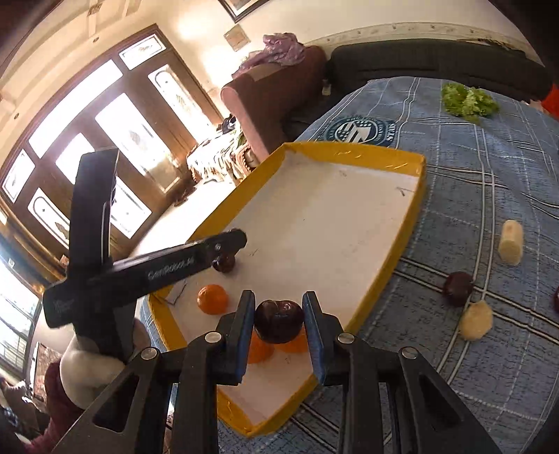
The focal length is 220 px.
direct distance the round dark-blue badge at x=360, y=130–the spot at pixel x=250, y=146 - 1244 millimeters
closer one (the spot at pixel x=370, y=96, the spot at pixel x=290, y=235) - the spot at pixel x=290, y=235
